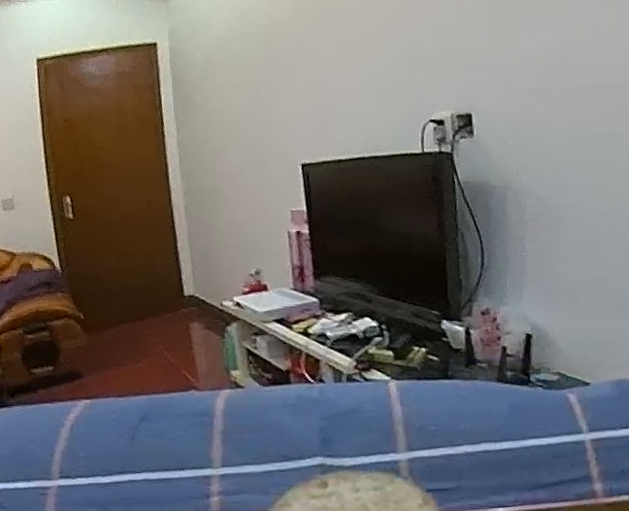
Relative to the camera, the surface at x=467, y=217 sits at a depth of five feet.
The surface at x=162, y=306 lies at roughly fourteen feet from the camera.
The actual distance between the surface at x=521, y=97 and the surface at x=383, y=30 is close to two feet.
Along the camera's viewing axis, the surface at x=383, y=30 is six feet out.
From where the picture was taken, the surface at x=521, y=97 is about five feet away.
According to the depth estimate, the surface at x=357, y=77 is seven feet from the camera.
